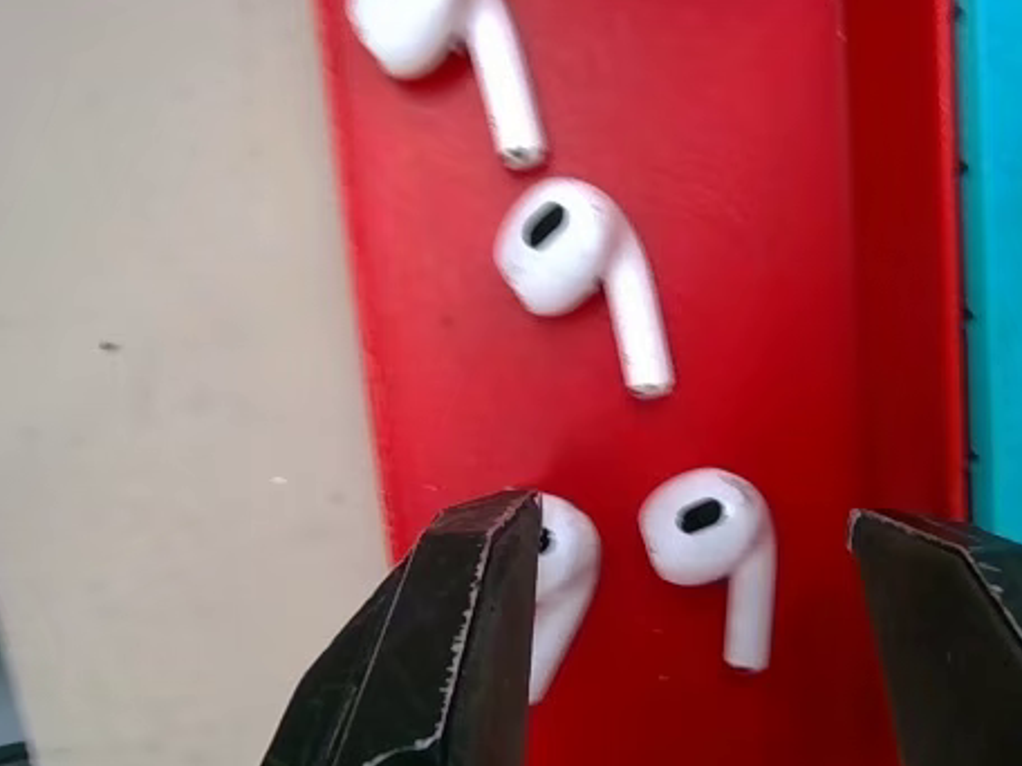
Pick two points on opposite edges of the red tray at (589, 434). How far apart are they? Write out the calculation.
Actual size ≈ 8.1 cm
Edges: (377, 442), (962, 421)
Size in pixels = sqrt((962 - 377)^2 + (442 - 421)^2) = 585 px
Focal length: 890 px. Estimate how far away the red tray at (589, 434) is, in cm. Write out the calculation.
Depth = focal length * actual size / size in pixels = 890 * 8.1 / 585 = 12.3 cm
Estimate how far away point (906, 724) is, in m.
0.090
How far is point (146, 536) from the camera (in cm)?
12.4
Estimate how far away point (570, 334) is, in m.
0.128
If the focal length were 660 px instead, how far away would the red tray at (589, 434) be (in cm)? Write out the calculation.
Depth = focal length * actual size / size in pixels = 660 * 8.1 / 585 = 9.1 cm
